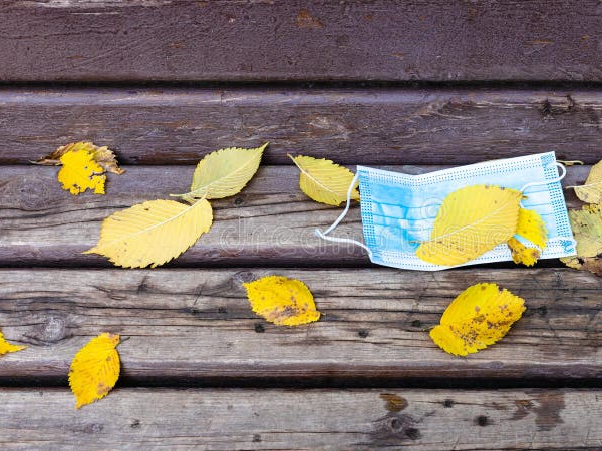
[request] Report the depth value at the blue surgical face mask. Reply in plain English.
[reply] Looks like 70.1 cm.
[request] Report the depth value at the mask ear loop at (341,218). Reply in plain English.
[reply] Looks like 68.2 cm.
